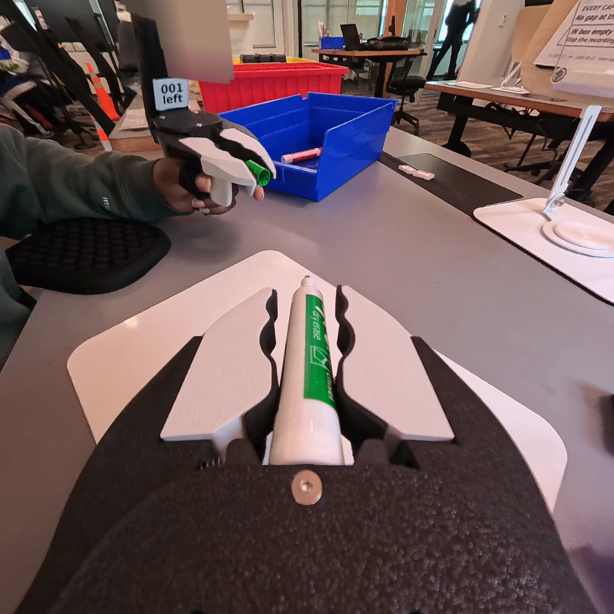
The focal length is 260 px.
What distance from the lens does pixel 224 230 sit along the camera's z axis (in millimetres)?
366

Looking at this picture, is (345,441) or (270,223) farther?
(270,223)

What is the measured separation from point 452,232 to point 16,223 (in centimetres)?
56.7

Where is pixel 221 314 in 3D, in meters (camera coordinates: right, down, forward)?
(-0.084, 0.007, 0.252)

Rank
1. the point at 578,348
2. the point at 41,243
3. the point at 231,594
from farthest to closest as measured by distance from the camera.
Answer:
1. the point at 41,243
2. the point at 578,348
3. the point at 231,594

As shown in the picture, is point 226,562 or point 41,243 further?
point 41,243

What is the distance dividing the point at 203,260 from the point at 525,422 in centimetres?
34.0

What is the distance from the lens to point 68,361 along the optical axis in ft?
0.707

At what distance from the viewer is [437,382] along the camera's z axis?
75 mm

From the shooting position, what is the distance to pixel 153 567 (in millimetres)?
40

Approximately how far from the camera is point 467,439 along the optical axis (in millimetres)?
62

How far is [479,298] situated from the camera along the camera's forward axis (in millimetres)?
267

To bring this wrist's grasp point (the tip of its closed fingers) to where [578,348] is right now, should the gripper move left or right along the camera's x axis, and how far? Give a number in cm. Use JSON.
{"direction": "right", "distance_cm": 23.6}

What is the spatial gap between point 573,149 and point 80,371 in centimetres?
58.0

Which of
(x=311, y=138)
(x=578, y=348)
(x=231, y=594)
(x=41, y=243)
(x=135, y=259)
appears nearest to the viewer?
(x=231, y=594)

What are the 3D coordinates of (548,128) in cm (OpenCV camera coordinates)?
(122.2, -90.6, 130.5)

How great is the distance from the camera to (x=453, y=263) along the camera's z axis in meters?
0.309

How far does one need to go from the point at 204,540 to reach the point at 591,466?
0.237m

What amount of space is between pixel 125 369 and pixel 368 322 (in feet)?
0.688

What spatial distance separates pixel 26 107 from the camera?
303.1 centimetres

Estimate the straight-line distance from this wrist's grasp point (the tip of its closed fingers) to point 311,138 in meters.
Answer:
0.635

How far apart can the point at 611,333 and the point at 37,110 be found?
5.111 m

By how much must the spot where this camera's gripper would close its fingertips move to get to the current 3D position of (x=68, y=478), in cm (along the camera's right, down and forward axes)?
(-14.7, 11.5, 1.5)

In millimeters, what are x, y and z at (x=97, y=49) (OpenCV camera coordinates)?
(-1837, -2261, 2258)

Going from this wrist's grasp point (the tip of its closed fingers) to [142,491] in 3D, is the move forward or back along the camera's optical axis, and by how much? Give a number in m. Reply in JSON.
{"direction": "back", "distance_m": 0.092}

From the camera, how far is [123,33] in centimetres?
193.6

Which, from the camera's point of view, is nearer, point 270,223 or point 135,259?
point 135,259
